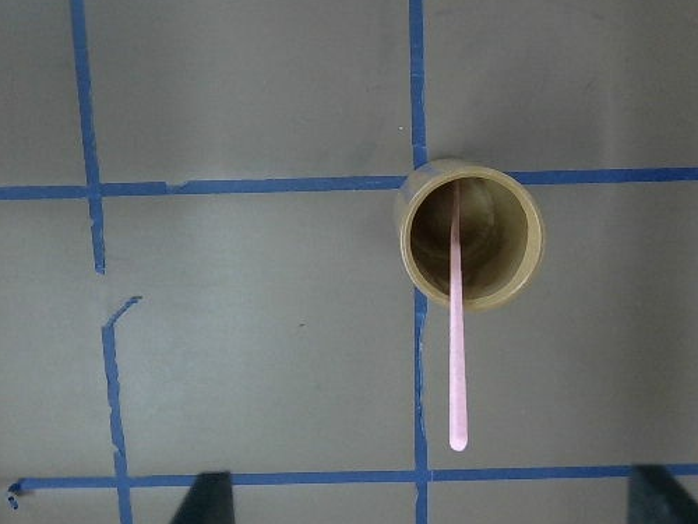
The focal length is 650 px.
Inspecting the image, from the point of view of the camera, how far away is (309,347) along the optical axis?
510mm

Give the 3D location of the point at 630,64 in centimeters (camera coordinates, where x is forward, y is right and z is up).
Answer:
(45.5, 20.2, 14.2)

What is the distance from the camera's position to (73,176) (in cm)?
49.3

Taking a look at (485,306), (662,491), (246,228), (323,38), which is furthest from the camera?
(246,228)

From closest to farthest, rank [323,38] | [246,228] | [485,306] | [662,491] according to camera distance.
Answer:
[662,491]
[485,306]
[323,38]
[246,228]

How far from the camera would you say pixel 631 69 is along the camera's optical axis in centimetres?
45.6

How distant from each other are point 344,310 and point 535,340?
15.0cm

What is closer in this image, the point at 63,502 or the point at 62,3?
the point at 62,3

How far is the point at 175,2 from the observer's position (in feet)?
1.521

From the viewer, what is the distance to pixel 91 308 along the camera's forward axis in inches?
20.19

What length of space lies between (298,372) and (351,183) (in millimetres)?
154

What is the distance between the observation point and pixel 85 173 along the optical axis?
1.614 ft

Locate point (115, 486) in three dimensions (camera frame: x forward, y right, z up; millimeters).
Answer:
(542, -190, -183)

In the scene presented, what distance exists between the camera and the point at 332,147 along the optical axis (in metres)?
0.478

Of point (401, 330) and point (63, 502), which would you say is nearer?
point (401, 330)

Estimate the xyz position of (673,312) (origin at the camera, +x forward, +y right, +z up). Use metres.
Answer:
(0.490, 0.250, -0.039)

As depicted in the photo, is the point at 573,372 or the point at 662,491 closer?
the point at 662,491

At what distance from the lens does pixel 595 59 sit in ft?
1.496

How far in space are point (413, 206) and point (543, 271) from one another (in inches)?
6.91

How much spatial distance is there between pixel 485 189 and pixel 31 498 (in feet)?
1.455

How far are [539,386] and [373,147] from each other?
0.745 ft

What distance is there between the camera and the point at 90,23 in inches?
18.50

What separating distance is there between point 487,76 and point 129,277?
12.15 inches
